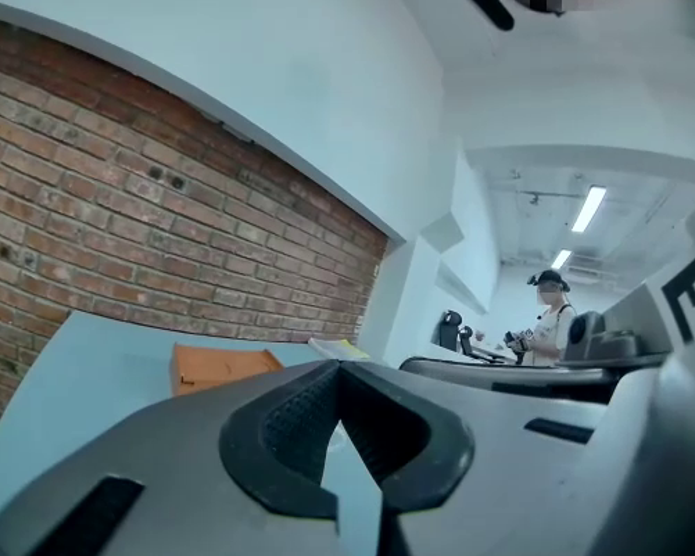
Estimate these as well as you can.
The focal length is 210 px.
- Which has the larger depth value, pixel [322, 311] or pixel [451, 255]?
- pixel [451, 255]
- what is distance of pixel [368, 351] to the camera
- approximately 1151 millimetres
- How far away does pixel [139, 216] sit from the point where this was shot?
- approximately 399 millimetres
